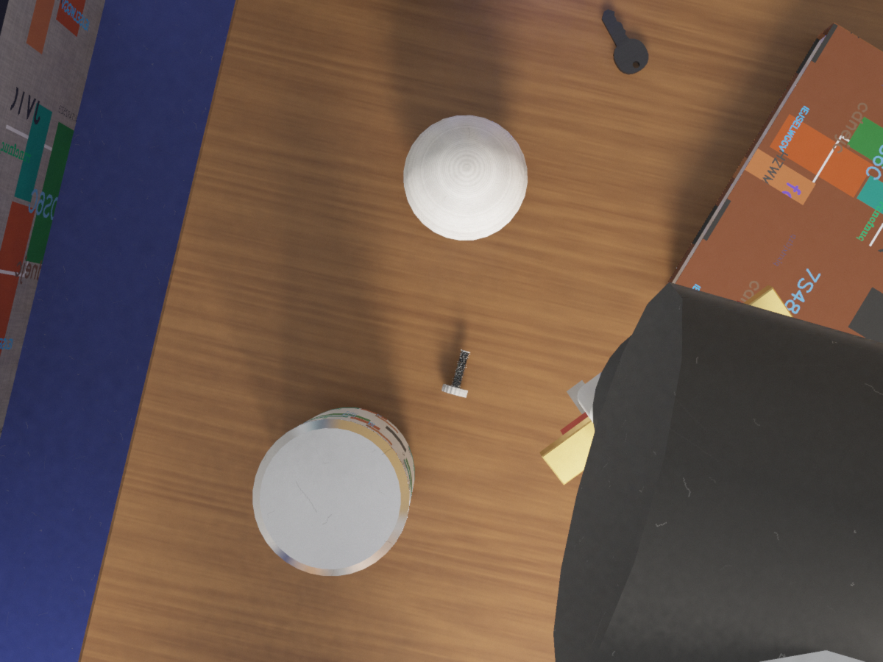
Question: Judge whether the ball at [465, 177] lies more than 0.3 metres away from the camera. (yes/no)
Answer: yes

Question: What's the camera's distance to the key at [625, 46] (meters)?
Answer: 0.63 metres

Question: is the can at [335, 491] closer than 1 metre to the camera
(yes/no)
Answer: yes

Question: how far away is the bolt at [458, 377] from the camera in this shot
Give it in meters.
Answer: 0.63 metres

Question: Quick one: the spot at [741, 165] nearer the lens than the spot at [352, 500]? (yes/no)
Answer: no

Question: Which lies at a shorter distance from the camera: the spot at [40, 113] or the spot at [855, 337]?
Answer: the spot at [855, 337]

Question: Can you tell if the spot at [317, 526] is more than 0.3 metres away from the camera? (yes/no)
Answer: yes

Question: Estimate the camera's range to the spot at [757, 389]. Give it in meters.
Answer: 0.25 metres

